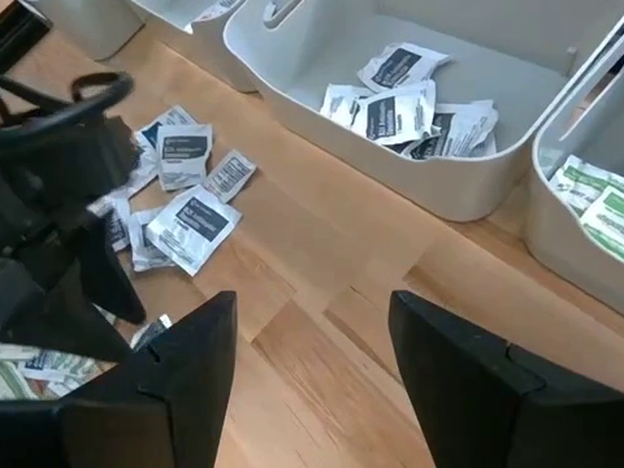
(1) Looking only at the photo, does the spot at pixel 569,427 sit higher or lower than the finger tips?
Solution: The spot at pixel 569,427 is lower in the photo.
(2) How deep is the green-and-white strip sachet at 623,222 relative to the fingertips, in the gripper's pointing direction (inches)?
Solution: 3.5 in from the fingertips.
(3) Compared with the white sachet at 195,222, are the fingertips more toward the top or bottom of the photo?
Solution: The fingertips are nearer the bottom of the photo than the white sachet at 195,222.
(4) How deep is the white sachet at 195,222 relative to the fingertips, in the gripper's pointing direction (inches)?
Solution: 7.7 in from the fingertips.
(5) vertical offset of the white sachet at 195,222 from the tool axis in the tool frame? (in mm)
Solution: The gripper should go 44 mm down.
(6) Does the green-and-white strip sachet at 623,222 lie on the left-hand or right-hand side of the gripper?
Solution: Going by the photo, right.
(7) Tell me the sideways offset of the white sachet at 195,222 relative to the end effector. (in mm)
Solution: Roughly 71 mm to the left.
